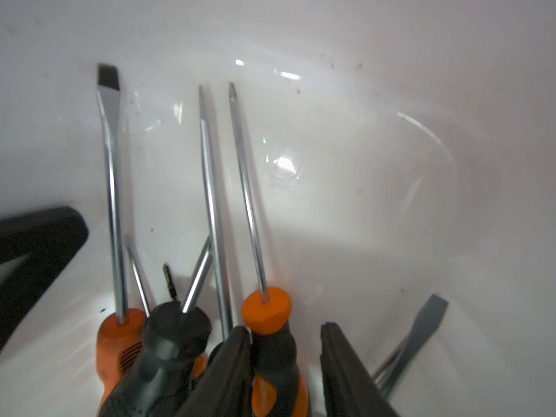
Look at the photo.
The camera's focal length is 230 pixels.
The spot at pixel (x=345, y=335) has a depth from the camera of 11.5 centimeters.
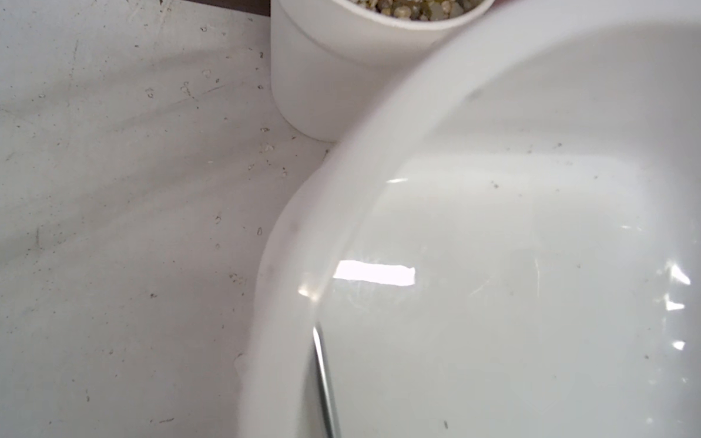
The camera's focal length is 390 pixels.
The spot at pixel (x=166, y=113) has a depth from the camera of 20.4 centimeters.
